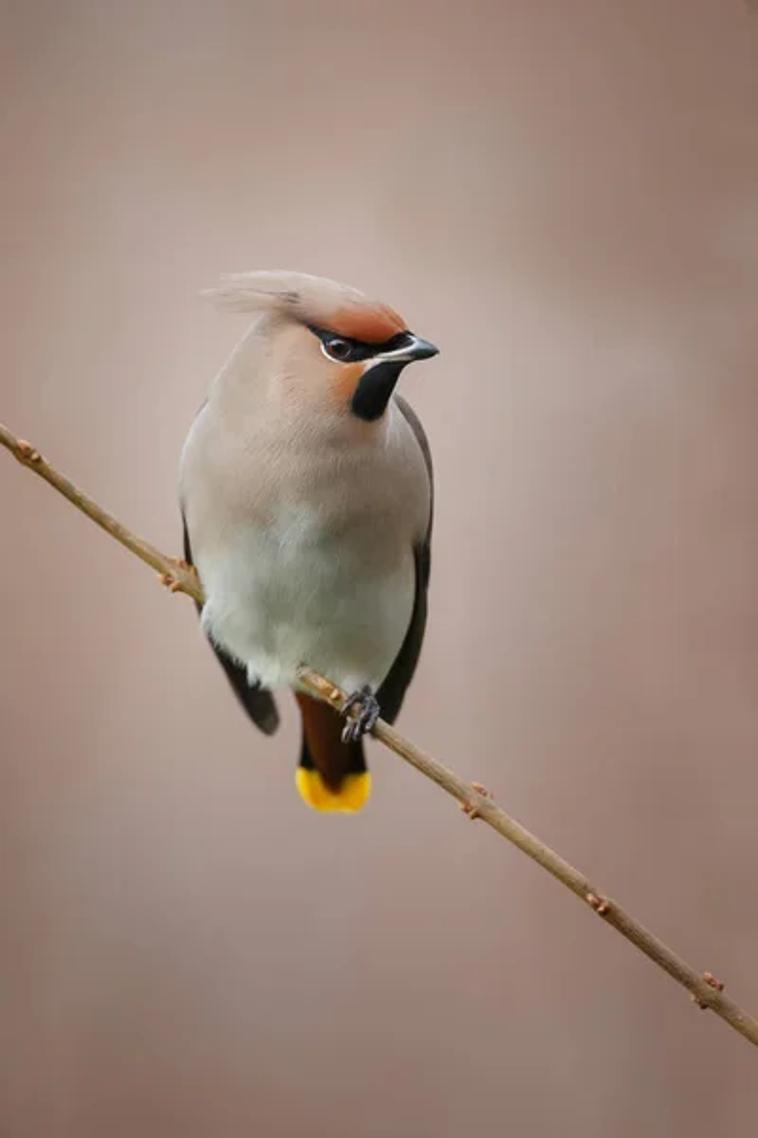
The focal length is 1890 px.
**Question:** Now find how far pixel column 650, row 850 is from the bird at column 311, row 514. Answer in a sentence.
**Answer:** The straight-line distance between the bird at column 311, row 514 and pixel column 650, row 850 is 148 mm.

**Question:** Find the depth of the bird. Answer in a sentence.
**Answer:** In camera coordinates, the bird has a depth of 520 mm.

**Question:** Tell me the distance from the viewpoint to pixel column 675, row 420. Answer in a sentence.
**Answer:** Along the camera's viewing axis, pixel column 675, row 420 is 572 mm out.

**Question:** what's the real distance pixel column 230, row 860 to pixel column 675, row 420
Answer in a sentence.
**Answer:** The vector from pixel column 230, row 860 to pixel column 675, row 420 has a length of 199 mm.

